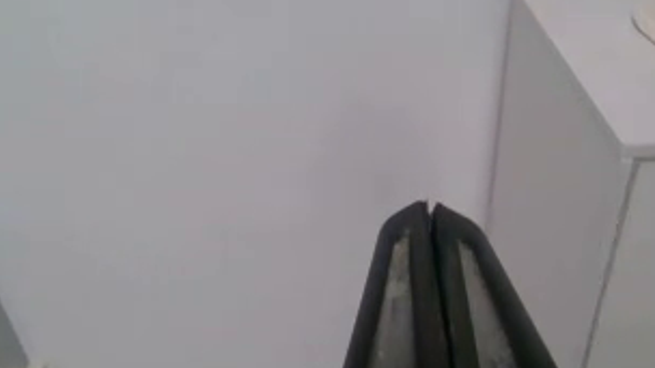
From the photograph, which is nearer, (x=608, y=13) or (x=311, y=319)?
(x=608, y=13)

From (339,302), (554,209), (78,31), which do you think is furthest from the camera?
(339,302)

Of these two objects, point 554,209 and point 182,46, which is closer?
point 554,209

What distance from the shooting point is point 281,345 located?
0.869 meters

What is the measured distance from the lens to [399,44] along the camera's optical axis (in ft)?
2.128

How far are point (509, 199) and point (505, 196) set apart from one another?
1.0 cm

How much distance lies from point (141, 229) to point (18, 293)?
0.572ft

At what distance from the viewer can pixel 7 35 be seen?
25.04 inches

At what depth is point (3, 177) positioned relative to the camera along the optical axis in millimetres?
717

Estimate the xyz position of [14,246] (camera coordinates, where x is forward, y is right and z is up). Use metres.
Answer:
(0.765, -0.329, -0.068)

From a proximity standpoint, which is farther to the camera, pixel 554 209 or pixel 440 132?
pixel 440 132

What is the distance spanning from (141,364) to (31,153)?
1.030ft

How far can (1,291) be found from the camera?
0.799m

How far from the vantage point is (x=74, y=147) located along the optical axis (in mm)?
699

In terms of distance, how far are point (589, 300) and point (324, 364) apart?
1.617 ft

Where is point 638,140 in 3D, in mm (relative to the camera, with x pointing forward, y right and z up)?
(384, 171, 24)

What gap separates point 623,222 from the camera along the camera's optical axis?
1.324 ft

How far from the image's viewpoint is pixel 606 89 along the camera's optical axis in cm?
44.2

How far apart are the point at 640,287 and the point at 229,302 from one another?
1.663ft

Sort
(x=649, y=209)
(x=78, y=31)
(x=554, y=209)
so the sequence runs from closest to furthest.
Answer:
(x=649, y=209), (x=554, y=209), (x=78, y=31)

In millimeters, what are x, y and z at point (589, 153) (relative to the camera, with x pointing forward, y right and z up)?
(444, 166, 19)

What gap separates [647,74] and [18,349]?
2.453ft

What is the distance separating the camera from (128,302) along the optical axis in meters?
0.817
